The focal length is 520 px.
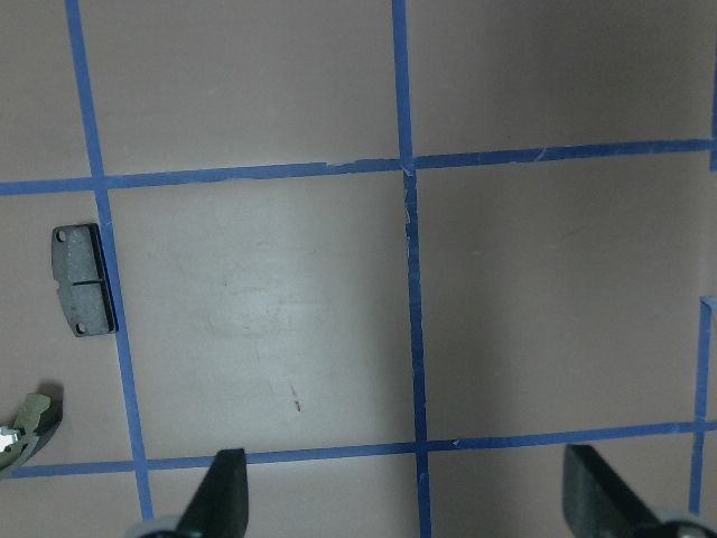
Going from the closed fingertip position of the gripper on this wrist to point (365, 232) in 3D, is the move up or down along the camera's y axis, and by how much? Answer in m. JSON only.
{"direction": "up", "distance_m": 0.088}

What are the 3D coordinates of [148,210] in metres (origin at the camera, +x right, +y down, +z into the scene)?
(-0.167, -0.048, 0.408)

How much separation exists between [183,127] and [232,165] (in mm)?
46

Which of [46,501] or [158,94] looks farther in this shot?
[46,501]

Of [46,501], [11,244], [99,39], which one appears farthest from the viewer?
[46,501]

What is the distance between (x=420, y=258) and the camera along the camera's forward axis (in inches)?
16.48

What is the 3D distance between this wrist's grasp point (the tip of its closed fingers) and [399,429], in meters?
0.29

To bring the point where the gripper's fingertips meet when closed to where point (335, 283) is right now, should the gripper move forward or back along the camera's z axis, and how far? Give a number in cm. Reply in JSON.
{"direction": "forward", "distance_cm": 26.1}

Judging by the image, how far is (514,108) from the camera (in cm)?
39.9

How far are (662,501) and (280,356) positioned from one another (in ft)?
1.19

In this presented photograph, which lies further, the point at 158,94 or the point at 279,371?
the point at 279,371

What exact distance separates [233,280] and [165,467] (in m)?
0.18

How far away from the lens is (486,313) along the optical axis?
427 millimetres

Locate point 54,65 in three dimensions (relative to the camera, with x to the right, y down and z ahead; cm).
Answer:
(-23.0, -15.4, 38.8)

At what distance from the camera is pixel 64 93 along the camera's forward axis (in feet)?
1.28

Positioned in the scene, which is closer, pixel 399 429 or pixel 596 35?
pixel 596 35

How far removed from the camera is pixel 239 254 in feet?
1.36

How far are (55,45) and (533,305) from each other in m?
0.42

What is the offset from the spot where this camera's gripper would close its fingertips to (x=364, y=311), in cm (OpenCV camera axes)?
(-1.0, -2.5, 26.5)

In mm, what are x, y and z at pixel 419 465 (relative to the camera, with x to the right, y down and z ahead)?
(50, 169, 451)

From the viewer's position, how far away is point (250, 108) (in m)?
0.40

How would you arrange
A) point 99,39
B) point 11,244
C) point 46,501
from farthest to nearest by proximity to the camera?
point 46,501 > point 11,244 > point 99,39

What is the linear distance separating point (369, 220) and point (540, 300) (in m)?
0.16

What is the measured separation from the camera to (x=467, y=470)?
452mm

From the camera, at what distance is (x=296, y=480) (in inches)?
17.76

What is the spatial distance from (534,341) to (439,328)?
8.0 centimetres

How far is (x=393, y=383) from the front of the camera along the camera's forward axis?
0.44 m
